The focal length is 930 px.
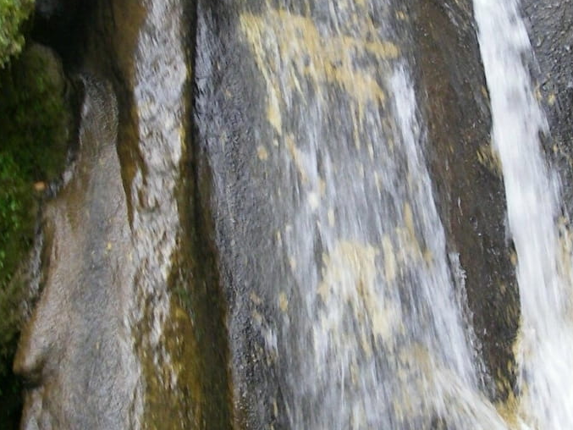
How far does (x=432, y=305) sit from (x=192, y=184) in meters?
1.47

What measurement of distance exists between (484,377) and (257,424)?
1335 mm

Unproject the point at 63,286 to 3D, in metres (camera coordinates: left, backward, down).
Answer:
(1.06, -4.53, 0.34)

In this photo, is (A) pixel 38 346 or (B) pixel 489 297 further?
(B) pixel 489 297

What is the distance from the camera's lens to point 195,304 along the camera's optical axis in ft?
14.4

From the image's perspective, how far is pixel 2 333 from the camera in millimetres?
4462

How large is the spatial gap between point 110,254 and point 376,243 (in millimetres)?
1423

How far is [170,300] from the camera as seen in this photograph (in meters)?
4.32

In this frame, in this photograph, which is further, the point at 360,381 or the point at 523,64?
the point at 523,64

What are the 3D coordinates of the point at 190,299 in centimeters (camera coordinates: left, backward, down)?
(44, -439, 39)

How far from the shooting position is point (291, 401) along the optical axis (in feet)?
15.2

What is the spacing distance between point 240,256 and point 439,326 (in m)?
1.16

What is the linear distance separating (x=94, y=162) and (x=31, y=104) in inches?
16.7

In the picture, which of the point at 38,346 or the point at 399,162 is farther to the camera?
the point at 399,162

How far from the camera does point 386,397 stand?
4.76m

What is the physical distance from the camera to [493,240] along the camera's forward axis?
17.8ft

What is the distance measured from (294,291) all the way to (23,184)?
1.45 metres

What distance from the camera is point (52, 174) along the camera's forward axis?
4827mm

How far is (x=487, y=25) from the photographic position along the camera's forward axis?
5823 mm

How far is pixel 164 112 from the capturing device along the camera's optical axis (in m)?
4.60

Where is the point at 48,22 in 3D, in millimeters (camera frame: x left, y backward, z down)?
(1295, -5185, -1054)
